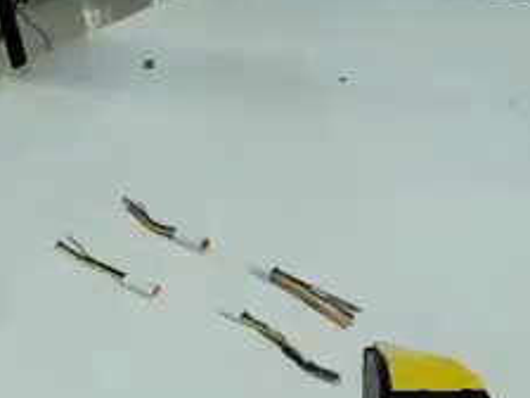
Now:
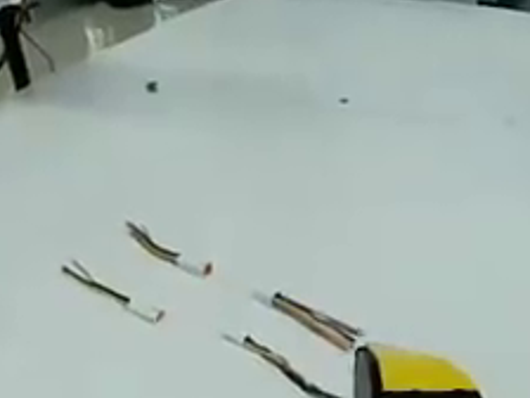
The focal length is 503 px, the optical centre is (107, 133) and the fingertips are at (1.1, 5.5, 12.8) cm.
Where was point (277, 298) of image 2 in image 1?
[274, 273]
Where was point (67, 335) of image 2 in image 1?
[62, 311]
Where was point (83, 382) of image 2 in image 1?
[78, 360]
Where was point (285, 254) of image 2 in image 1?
[281, 234]
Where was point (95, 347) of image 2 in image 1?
[91, 325]
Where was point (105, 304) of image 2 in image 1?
[99, 279]
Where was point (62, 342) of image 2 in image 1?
[57, 319]
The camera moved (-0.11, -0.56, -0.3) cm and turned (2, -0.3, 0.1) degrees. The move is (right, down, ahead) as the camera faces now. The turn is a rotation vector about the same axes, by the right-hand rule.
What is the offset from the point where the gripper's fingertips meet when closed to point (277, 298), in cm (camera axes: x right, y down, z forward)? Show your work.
Same point in image 1: (274, 273)
Lens distortion: too large to triangulate
Depth by eye: about 30.7 cm
Right of the camera: about 11.2 cm
Down from the camera: about 10.9 cm
Offset = (right, down, depth) - fingertips = (11.2, 10.9, 30.7) - (1.1, 5.5, 12.8) = (10.1, 5.4, 17.9) cm
Would closing now pinch that exact spot? no
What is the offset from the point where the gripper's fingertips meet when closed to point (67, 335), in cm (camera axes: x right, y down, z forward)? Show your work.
Same point in image 1: (62, 311)
Lens distortion: too large to triangulate
Depth by eye: about 32.1 cm
Right of the camera: about -2.7 cm
Down from the camera: about 13.7 cm
Offset = (right, down, depth) - fingertips = (-2.7, 13.7, 32.1) - (1.1, 5.5, 12.8) = (-3.8, 8.2, 19.3) cm
Would closing now pinch that exact spot? no
